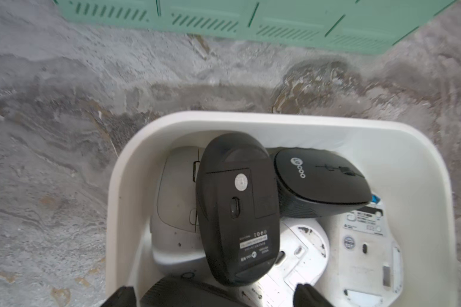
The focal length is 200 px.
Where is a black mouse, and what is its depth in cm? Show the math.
Pixel: (236, 183)
Edges: (197, 212), (278, 207)
Size in the image = sqrt((278 - 197)**2 + (212 - 207)**2) = 81 px
True size ~ 5.5 cm
Depth = focal length * true size / size in the image = 200 * 5.5 / 81 = 13.6 cm
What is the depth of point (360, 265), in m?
0.171
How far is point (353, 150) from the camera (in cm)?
17.6
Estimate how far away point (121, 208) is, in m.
0.118
